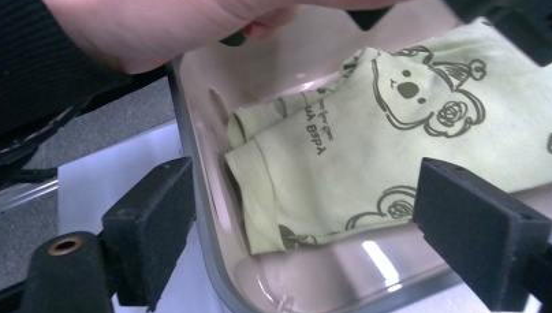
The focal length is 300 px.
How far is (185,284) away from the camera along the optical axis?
194 mm

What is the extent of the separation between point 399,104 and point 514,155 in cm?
7.1

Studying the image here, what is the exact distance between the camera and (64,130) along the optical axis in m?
1.208

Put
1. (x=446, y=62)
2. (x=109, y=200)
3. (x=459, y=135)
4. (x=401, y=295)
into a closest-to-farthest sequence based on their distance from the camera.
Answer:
(x=401, y=295) → (x=459, y=135) → (x=446, y=62) → (x=109, y=200)

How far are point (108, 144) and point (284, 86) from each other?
1.092 metres

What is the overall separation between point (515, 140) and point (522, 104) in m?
0.026

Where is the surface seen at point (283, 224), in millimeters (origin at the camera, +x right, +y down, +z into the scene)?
(4, 41, 177)

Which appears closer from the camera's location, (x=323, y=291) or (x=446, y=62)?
(x=323, y=291)

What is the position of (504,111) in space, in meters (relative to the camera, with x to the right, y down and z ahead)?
(0.142, -0.028, 0.182)

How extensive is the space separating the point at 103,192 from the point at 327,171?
0.180 meters

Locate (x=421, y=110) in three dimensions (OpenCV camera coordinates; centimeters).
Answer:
(9.8, -3.1, 19.8)

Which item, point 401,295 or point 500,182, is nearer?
point 401,295

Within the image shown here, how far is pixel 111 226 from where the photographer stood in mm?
63

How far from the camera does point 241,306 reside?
0.103m

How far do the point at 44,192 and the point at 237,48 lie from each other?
1174 millimetres

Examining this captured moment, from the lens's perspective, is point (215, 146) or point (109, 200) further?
point (109, 200)

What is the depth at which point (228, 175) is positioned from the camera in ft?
0.651

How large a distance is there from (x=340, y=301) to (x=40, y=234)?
3.829ft

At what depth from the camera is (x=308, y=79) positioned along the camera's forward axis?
0.867 ft

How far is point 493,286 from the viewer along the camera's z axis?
2.60 inches

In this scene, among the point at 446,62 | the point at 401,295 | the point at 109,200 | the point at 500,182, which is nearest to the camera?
the point at 401,295

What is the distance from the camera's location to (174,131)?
26.1 cm

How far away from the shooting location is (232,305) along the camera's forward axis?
10.4 cm
